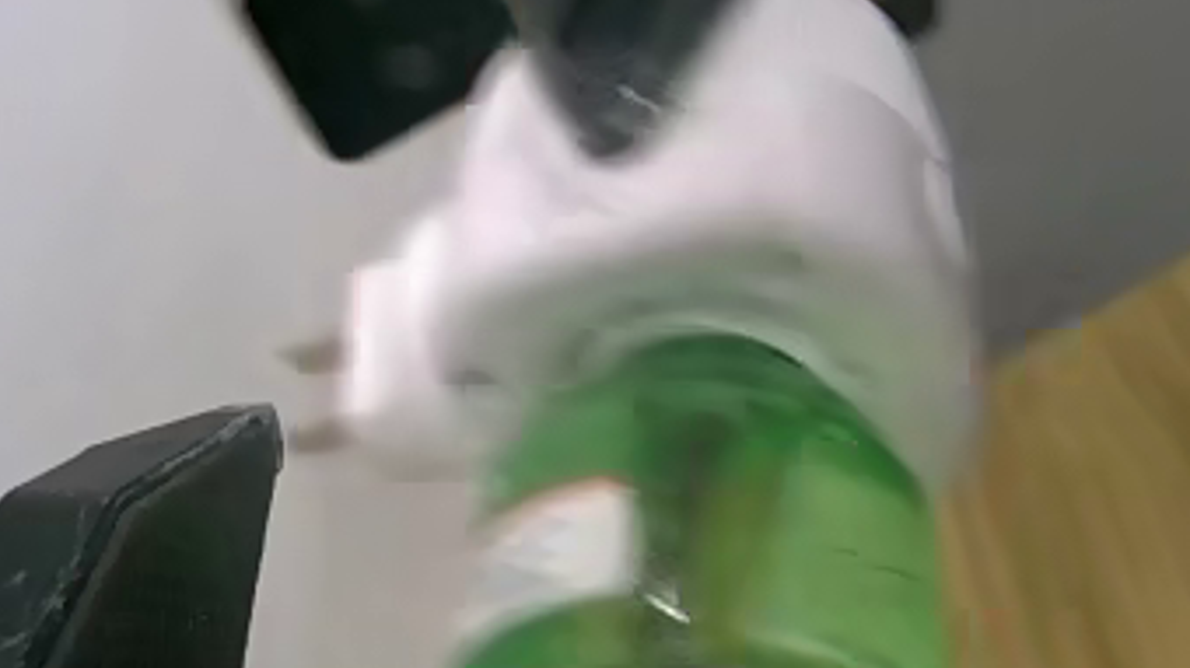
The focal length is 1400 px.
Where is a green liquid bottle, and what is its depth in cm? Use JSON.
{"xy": [715, 592], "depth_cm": 10.8}
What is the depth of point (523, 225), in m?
0.130
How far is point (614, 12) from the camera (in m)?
0.140
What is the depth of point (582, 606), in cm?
10.6
